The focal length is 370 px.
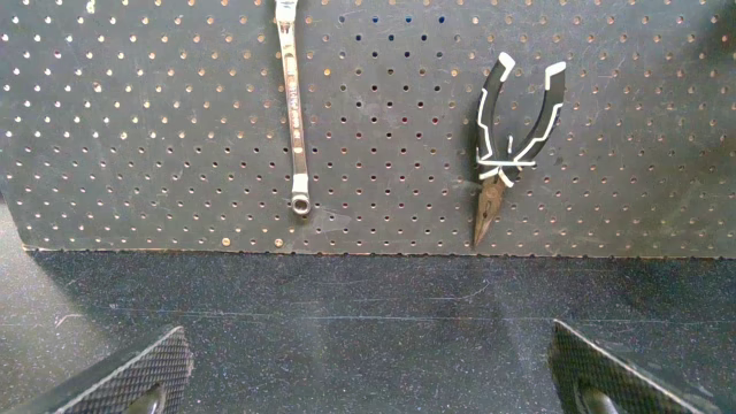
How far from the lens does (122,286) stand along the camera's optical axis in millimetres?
327

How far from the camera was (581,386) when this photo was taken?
3.11 inches

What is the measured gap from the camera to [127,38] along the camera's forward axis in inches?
11.62

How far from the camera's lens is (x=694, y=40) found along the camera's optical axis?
0.937 feet

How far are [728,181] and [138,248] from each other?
1.807ft

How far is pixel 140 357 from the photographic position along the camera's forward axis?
0.081 meters

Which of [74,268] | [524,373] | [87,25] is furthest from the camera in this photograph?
[74,268]

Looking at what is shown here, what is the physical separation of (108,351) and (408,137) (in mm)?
283

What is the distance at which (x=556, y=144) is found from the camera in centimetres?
32.0

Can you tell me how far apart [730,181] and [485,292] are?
23.8 cm

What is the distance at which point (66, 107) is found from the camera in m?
0.317

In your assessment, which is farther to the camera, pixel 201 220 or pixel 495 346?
pixel 201 220

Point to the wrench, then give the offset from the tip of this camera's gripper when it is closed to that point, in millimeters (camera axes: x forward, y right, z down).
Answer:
[297, 109], offset (210, -52, -116)

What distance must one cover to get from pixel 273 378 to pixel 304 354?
0.027m

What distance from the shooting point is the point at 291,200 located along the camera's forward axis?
13.60 inches

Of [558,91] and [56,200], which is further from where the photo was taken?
[56,200]

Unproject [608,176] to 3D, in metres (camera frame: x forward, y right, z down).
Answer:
(0.329, 0.221, -0.028)

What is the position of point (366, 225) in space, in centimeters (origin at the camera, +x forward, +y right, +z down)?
(35.5, 0.6, 1.7)
